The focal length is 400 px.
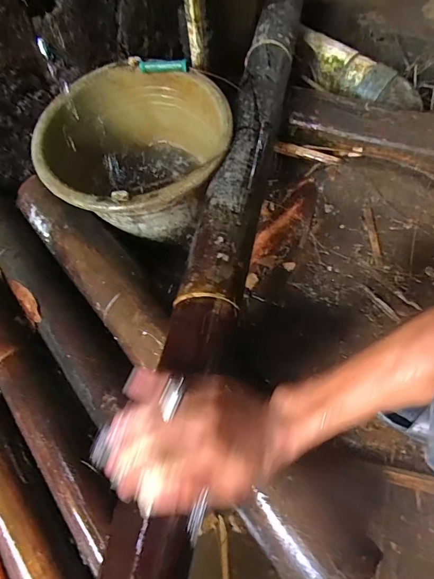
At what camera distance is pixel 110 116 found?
0.690 metres

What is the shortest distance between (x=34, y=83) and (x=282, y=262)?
1.585 ft

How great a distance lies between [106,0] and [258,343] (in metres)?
0.556

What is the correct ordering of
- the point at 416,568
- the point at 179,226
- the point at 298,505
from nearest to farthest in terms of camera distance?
the point at 298,505 → the point at 416,568 → the point at 179,226

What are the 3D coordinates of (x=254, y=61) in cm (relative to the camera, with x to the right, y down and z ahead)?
(6.2, -38.1, 66.7)

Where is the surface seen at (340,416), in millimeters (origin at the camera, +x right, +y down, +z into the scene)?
(108, 112, 351)

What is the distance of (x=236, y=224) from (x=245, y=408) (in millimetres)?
230

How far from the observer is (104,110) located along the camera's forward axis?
678mm

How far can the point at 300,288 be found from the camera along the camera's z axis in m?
0.627

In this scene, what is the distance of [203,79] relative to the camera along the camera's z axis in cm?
60.6

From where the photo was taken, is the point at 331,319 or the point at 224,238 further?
the point at 331,319

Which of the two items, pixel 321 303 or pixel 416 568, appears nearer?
pixel 416 568

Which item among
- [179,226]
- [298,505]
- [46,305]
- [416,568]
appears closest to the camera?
[298,505]

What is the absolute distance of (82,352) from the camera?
547mm

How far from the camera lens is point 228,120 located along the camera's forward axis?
572 mm

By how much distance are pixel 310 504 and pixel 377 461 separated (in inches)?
5.47

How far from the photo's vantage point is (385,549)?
46.8 centimetres

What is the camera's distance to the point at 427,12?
1007 millimetres

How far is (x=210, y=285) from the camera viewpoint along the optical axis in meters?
0.450

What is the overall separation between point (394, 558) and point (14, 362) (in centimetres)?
52.5

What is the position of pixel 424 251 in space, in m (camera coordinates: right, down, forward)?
(0.332, -0.061, 0.638)

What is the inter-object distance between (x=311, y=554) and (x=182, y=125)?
636 mm
